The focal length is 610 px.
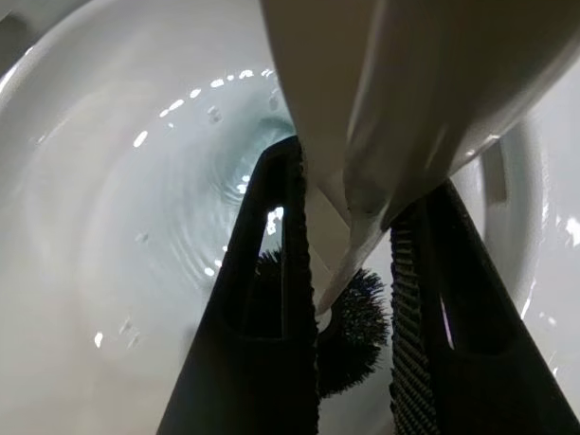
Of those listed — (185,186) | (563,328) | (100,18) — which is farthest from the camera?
(185,186)

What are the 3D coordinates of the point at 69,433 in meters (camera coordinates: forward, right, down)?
(0.366, -0.131, 0.128)

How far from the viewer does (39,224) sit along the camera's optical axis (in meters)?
0.39

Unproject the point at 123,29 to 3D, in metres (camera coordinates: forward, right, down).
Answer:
(0.357, -0.099, -0.111)

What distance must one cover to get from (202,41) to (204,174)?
10.2cm

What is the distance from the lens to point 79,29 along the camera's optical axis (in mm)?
341

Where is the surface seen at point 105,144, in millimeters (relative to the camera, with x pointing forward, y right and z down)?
(398, -121, -48)

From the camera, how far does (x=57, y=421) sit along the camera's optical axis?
1.207 ft

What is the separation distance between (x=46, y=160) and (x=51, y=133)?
0.02 meters

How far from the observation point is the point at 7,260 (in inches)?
14.63

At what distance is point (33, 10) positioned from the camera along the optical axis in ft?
1.01

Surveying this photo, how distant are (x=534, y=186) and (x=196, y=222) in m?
0.24

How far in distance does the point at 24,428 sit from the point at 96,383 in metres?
0.05

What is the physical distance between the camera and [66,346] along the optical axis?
0.39 meters

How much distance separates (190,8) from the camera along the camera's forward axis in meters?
0.36

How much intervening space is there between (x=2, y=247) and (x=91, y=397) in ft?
0.35

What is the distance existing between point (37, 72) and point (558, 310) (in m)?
0.30

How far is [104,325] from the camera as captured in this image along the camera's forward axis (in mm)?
407

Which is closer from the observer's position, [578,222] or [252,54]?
[578,222]

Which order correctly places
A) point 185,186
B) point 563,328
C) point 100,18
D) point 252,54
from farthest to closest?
1. point 185,186
2. point 252,54
3. point 100,18
4. point 563,328

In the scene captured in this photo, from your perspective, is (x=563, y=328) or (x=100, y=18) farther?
(x=100, y=18)

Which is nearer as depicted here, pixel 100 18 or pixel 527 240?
pixel 527 240

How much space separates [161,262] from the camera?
431 mm
